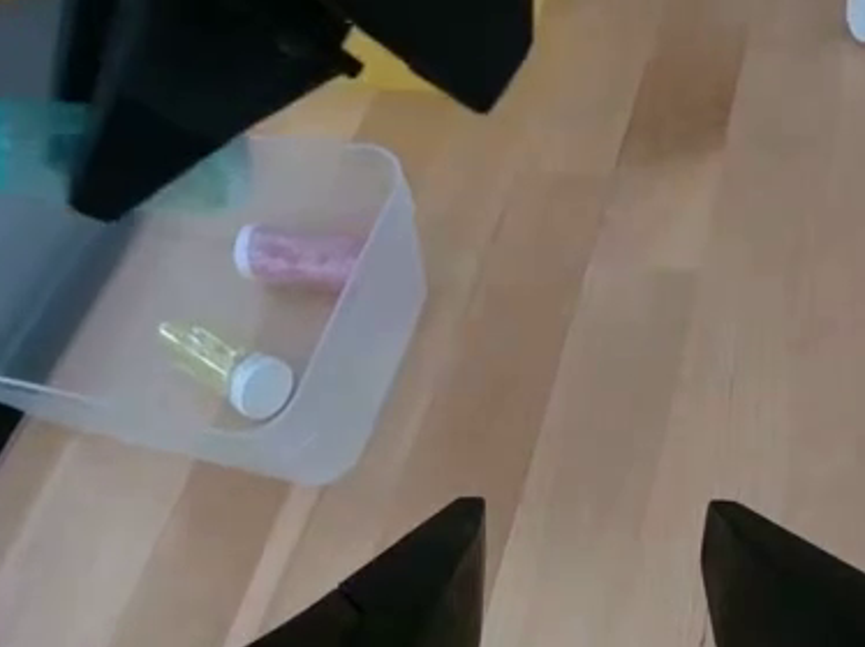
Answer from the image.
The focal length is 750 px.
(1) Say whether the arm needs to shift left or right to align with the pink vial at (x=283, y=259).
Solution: Left.
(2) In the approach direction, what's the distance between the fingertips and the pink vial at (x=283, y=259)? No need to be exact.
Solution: 10 inches.
